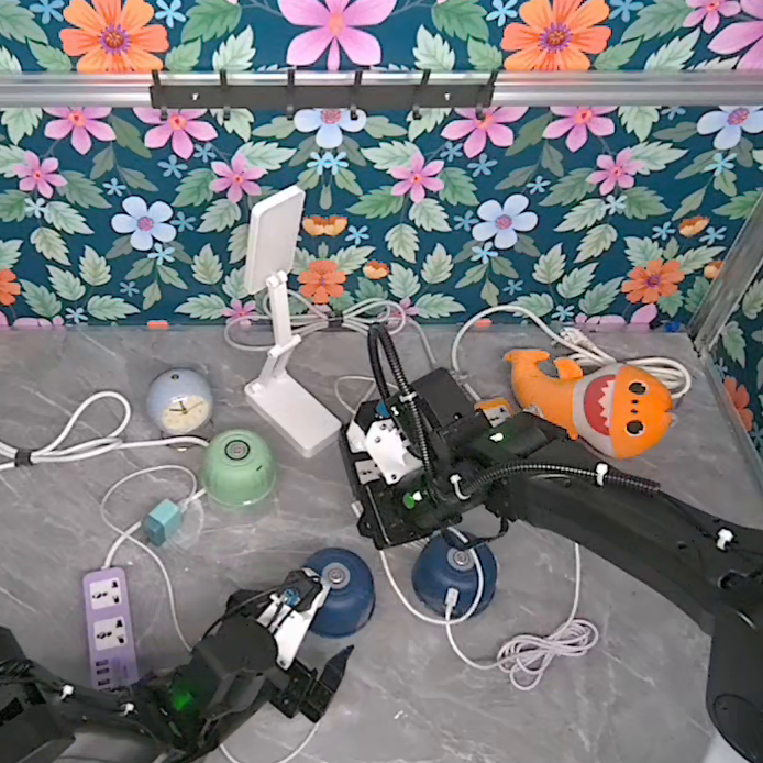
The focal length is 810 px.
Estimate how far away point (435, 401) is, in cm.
70.7
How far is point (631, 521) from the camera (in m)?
0.56
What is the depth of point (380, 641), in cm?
92.1
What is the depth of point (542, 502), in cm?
60.4
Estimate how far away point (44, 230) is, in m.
1.12
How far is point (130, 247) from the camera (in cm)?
115.3
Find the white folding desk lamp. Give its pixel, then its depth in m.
(274, 227), 0.867 m
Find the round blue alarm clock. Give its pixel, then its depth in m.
(179, 400), 1.041 m
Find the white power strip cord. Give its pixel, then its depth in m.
(578, 344), 1.179 m
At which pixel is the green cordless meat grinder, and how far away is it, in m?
(239, 465), 0.944 m
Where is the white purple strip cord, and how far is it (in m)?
(98, 424), 1.116 m
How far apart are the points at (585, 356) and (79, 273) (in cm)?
74.5
